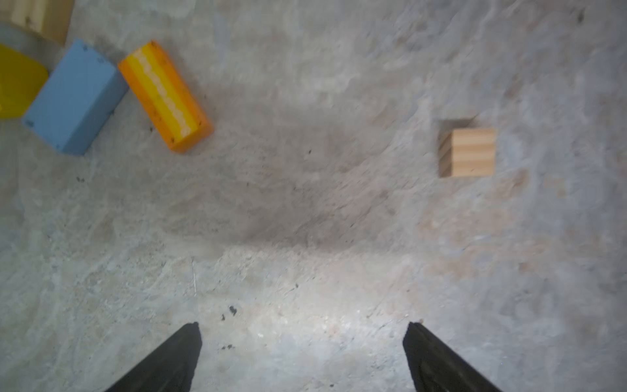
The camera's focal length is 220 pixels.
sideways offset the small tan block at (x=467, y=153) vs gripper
0.112 m right
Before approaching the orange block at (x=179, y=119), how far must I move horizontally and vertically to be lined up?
0.076 m left, 0.073 m up
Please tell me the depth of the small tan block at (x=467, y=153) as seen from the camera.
about 0.147 m
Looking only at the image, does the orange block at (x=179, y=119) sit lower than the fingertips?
no
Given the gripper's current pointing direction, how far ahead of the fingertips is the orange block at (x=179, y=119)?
about 0.087 m
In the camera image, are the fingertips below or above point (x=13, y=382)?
above
